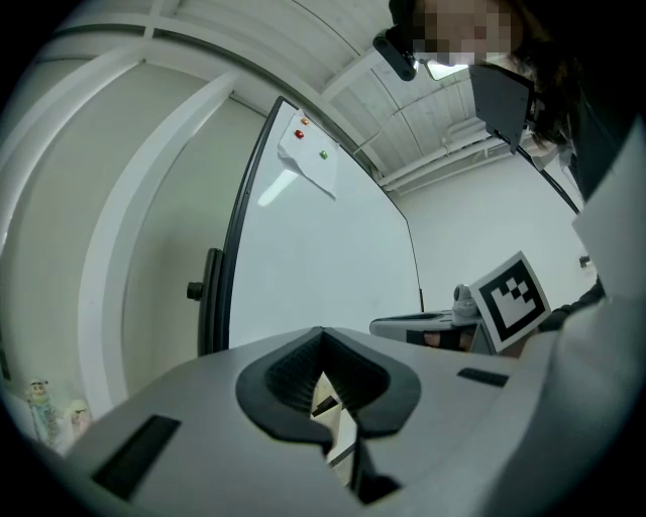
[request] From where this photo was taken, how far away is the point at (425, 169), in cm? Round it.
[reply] 160 cm
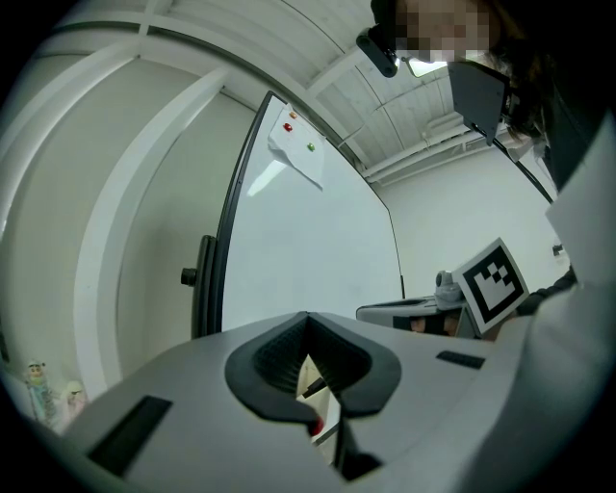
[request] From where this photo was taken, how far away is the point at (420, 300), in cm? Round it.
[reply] 15 cm
